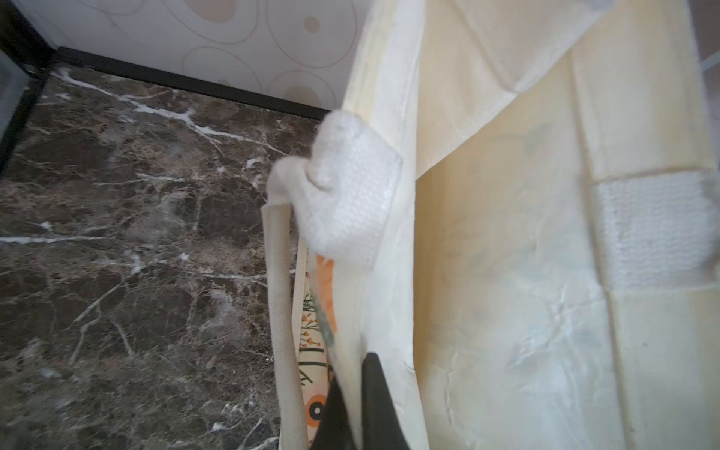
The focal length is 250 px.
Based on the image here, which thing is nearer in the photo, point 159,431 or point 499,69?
point 499,69

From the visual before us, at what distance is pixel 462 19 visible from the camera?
87mm

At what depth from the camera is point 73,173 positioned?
0.880ft

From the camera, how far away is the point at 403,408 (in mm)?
86

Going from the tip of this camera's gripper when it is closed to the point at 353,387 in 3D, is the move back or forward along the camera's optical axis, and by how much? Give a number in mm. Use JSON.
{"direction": "back", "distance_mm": 23}

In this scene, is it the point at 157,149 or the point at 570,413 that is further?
the point at 157,149

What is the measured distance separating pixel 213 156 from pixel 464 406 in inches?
13.53

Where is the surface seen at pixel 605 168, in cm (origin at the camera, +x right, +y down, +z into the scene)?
(10.1, -2.1, 10.2)

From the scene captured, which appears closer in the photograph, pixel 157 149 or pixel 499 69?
pixel 499 69

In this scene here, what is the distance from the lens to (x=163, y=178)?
293mm

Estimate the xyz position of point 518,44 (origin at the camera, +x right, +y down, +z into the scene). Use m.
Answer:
(0.053, -0.056, 0.083)

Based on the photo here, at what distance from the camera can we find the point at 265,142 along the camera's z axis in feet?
1.121

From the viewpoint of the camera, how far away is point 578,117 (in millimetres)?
103

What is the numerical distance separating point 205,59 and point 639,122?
422mm

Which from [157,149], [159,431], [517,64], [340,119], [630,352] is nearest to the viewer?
[340,119]

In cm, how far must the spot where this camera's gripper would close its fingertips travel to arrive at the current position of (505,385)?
9.1

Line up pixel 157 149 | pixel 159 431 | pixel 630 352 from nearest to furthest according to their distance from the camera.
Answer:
pixel 630 352
pixel 159 431
pixel 157 149

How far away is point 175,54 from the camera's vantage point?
1.070 ft

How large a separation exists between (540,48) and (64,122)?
1.425 feet

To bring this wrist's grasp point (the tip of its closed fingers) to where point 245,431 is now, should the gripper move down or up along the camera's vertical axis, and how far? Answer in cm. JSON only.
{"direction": "down", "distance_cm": 14.1}

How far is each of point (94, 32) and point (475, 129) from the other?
0.449 meters

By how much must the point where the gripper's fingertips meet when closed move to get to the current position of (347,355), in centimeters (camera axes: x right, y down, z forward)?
(-0.2, -2.0, -2.9)

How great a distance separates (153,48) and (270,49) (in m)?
0.149

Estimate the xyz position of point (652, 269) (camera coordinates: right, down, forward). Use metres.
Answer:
(0.119, 0.017, 0.101)

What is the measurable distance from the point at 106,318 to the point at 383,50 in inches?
13.04

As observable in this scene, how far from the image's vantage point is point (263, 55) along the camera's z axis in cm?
32.9

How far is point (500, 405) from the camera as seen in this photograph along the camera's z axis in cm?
13.1
